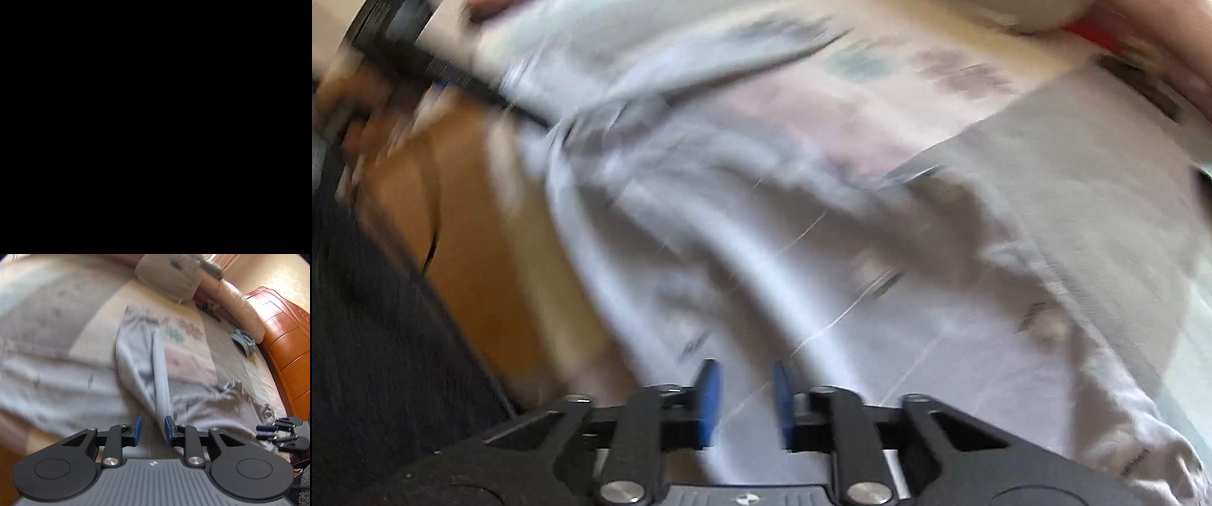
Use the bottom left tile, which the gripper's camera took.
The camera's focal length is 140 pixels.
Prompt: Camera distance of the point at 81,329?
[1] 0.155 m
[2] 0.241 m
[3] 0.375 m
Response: 2

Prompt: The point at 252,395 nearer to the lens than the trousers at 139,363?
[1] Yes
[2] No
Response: 2

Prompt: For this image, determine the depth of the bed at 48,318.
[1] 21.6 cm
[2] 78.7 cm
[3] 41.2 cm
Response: 1

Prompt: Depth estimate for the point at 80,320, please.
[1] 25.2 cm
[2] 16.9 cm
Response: 1

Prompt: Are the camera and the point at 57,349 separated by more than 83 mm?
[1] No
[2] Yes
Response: 2

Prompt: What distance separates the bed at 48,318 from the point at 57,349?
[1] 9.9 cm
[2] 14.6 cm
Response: 1

